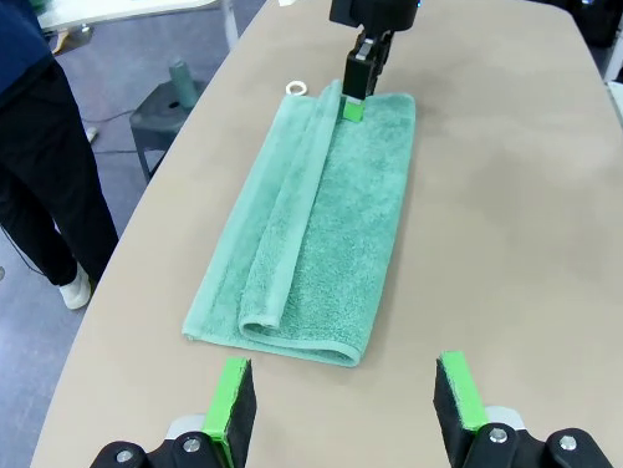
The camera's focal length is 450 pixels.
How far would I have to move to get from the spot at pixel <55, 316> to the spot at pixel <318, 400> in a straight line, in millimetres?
1474 mm
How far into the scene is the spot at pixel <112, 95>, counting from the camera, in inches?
89.2 in
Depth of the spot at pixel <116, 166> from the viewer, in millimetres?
1902 mm
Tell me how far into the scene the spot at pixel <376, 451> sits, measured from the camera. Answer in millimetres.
319 mm
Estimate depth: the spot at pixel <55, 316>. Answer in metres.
1.461 m
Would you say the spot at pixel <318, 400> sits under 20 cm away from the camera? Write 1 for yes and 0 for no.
0
